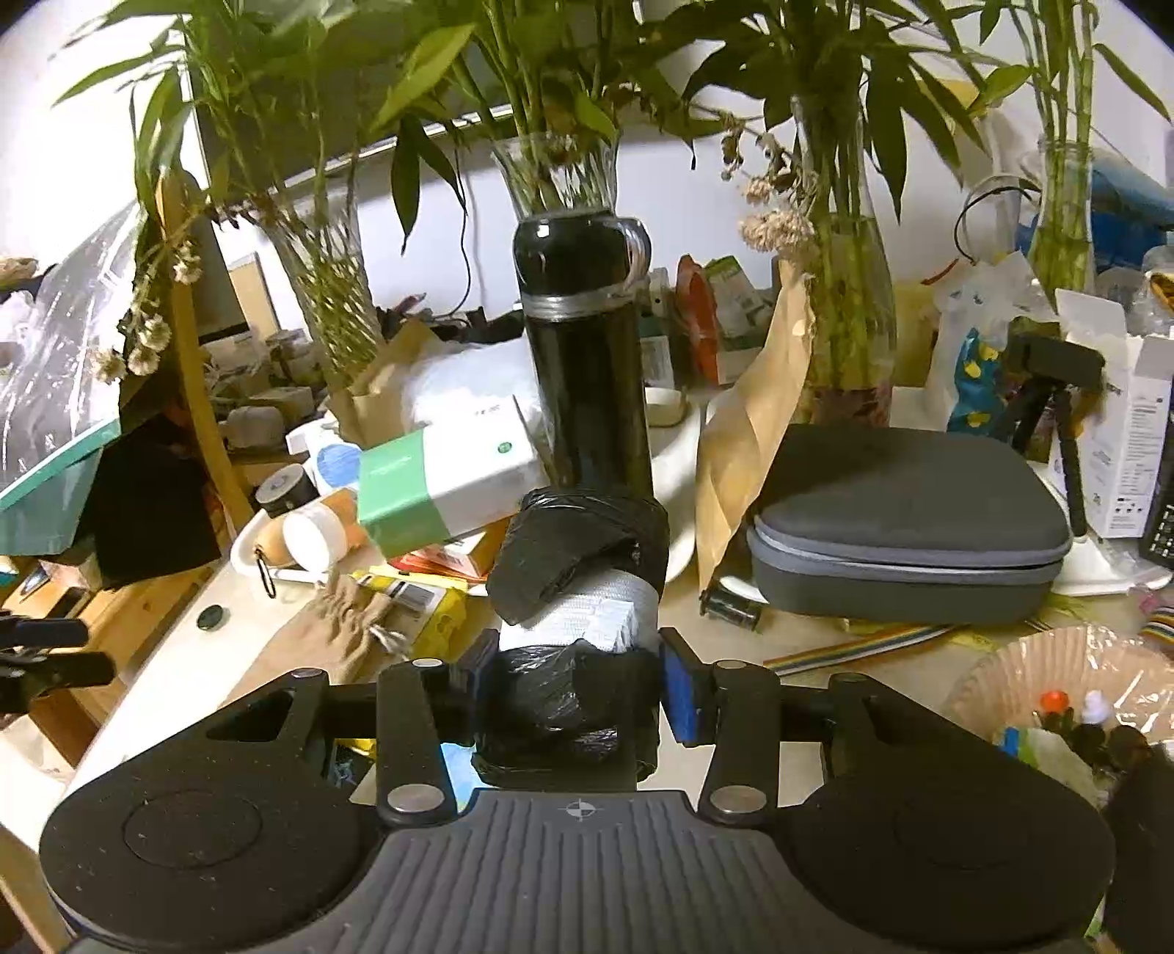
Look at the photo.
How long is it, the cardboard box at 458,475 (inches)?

5.2 inches

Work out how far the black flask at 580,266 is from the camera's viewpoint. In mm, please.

261 millimetres

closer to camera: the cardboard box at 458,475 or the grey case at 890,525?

The grey case

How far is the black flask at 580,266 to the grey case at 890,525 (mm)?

215 millimetres

